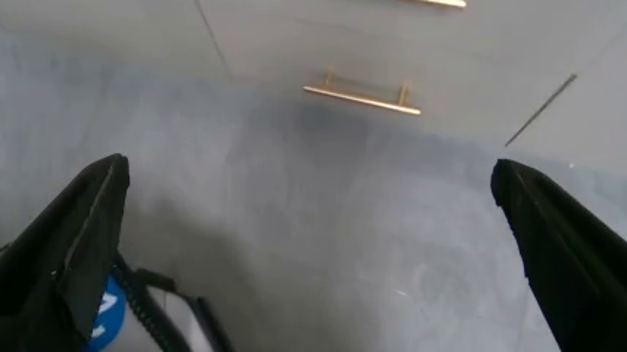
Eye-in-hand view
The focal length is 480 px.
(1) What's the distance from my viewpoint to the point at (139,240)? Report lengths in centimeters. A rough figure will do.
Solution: 78 centimeters
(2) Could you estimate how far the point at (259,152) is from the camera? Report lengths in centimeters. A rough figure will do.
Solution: 80 centimeters
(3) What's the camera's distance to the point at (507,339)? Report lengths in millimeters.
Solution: 710 millimeters
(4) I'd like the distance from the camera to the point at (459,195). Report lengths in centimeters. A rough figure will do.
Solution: 75 centimeters
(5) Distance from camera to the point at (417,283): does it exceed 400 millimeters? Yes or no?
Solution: Yes
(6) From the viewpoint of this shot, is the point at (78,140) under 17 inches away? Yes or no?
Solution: No
